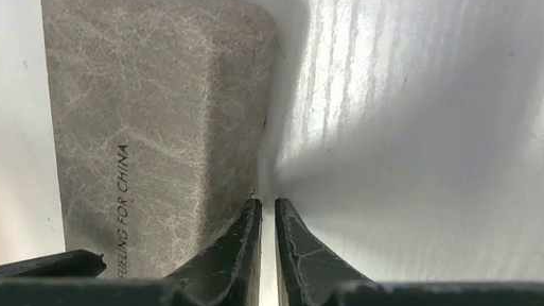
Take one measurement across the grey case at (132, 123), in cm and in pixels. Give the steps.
Actual span ≈ 7.1 cm
Endpoints: (53, 123), (262, 123)
Span in pixels = 262 − 53 = 209 px
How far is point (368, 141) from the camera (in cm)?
12.6
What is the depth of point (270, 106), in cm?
13.7
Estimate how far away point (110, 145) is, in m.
0.130
